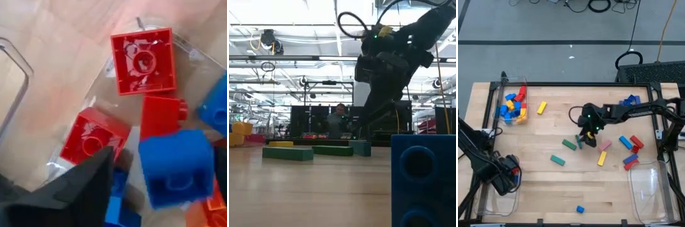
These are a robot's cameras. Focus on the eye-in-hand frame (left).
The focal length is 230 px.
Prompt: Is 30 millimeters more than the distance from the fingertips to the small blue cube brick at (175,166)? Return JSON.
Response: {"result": true}

